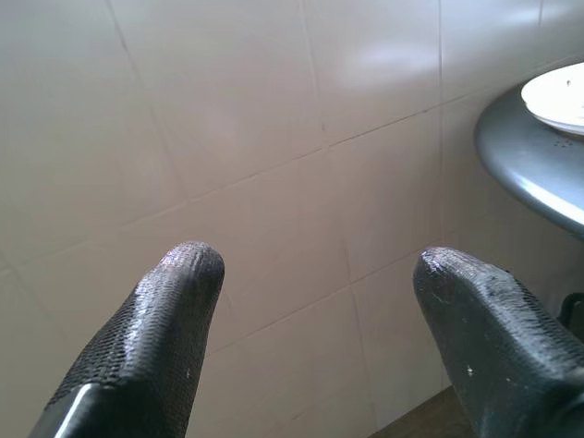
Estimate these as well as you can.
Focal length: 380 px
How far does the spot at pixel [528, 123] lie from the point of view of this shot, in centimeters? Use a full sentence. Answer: Measured from the camera, the spot at pixel [528, 123] is 44.0 centimeters away.
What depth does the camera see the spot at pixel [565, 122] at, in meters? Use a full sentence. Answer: Seen from the camera, the spot at pixel [565, 122] lies at a depth of 0.377 meters.
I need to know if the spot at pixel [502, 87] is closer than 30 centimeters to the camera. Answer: No
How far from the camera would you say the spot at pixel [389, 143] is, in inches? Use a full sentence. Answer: The camera sees the spot at pixel [389, 143] at a depth of 21.3 inches.
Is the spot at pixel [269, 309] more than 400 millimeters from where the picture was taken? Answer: Yes
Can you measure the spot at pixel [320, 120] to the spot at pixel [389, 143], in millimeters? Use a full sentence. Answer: As the crow flies, the spot at pixel [320, 120] to the spot at pixel [389, 143] is 121 millimeters.
